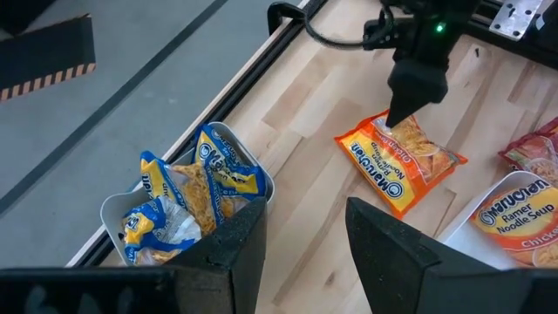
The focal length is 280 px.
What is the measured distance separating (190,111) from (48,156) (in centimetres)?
81.0

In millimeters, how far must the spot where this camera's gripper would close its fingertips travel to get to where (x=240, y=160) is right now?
277

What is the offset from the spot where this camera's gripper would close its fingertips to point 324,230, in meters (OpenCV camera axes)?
(0.050, 0.080, 0.285)

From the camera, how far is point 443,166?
38.5cm

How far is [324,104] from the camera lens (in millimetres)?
470

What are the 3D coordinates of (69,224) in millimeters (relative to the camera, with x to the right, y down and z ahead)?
(-1025, 313, 1351)

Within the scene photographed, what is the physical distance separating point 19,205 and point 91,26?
1.203 meters

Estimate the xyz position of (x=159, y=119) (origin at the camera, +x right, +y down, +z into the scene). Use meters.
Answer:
(-0.663, -0.216, 1.526)

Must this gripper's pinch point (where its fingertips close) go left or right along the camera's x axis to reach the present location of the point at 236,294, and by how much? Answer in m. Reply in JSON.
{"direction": "left", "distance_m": 0.020}

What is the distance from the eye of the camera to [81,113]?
1599 millimetres

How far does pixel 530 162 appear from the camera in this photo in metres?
0.369

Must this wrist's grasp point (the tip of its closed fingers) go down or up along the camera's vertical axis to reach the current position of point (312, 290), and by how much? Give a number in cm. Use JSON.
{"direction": "down", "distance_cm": 15.2}

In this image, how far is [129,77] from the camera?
1667 millimetres

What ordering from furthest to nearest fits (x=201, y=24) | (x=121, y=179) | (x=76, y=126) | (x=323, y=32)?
1. (x=201, y=24)
2. (x=76, y=126)
3. (x=121, y=179)
4. (x=323, y=32)

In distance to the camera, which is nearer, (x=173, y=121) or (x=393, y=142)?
(x=393, y=142)

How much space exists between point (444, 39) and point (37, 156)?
1.935 m

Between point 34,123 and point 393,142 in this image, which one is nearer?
point 393,142

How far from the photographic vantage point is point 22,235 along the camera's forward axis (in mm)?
1356

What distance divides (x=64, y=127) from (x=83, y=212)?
549 mm

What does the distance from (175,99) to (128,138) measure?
0.323 m

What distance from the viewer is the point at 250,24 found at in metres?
1.721

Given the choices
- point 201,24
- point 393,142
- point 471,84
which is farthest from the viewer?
point 201,24

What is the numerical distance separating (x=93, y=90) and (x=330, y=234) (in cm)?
180.2

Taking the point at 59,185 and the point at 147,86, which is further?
the point at 147,86

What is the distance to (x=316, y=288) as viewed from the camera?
1.207 feet

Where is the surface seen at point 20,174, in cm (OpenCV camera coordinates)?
(-139.1, 7.5, 149.0)

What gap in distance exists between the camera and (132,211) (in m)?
0.324
